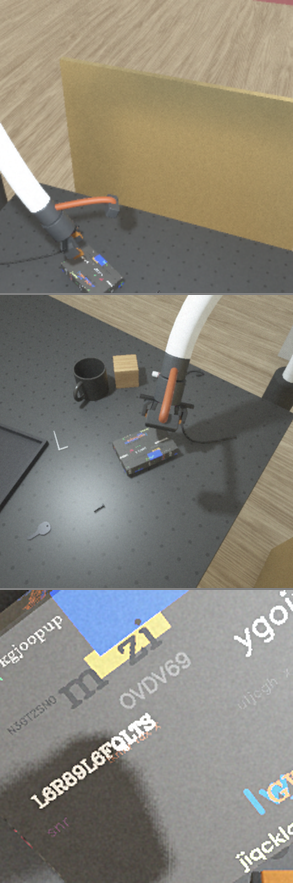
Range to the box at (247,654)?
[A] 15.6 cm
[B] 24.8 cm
[A] 15.6 cm
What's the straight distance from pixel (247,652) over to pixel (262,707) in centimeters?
1.3 cm
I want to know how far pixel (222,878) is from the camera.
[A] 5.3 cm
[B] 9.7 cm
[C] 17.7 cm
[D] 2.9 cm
[C] 17.7 cm
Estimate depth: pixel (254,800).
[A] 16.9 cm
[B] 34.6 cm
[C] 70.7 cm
[A] 16.9 cm
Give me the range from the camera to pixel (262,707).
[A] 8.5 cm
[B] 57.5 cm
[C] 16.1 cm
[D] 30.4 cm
[C] 16.1 cm
